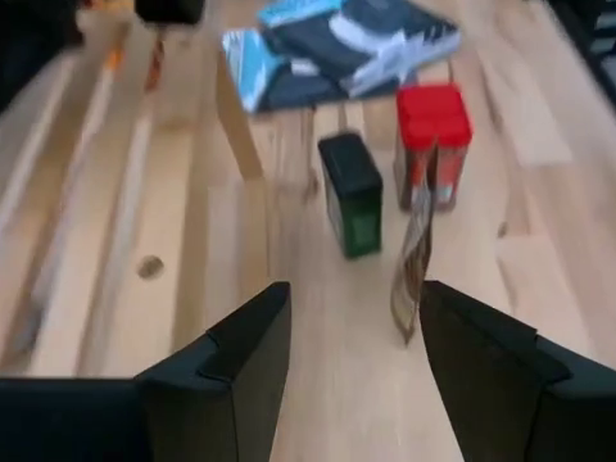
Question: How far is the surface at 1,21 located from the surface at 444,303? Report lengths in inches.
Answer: Close to 7.5 inches.

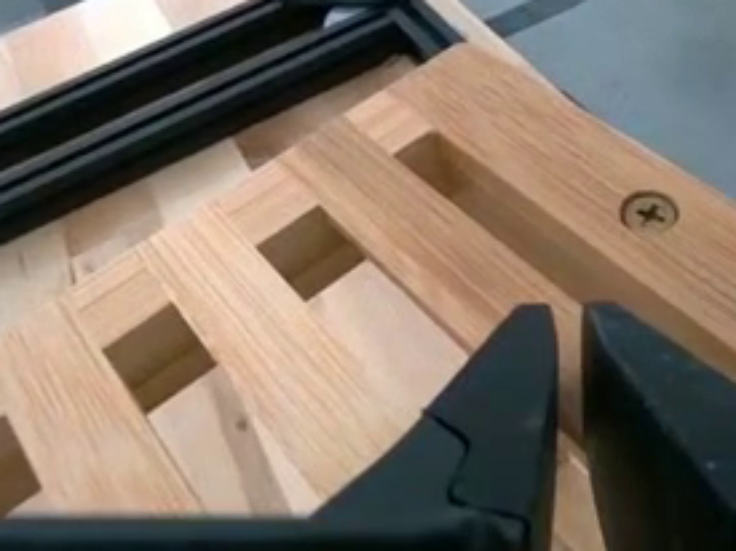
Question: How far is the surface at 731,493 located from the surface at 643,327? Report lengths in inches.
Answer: Close to 1.4 inches.

